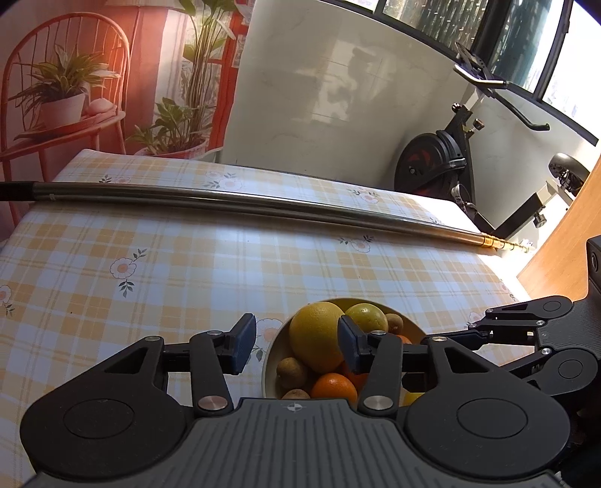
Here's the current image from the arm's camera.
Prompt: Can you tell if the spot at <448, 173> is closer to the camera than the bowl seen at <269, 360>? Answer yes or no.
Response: No

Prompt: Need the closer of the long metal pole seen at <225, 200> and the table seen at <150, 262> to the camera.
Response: The table is nearer.

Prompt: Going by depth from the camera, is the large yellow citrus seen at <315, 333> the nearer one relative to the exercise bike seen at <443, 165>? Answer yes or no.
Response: Yes

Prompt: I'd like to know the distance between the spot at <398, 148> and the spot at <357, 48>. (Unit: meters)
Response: Roughly 0.658 m in a straight line.

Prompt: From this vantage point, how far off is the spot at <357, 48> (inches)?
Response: Depth: 43.1 in.

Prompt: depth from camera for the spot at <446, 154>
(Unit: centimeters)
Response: 111.7 cm, roughly.

